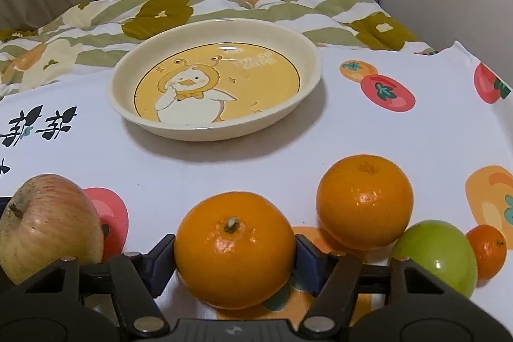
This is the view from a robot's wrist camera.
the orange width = 2.1 inches
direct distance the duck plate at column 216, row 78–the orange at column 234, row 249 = 8.2 inches
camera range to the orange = 4.3 inches
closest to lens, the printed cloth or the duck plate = The printed cloth
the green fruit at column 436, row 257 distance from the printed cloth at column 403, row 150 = 4.9 inches
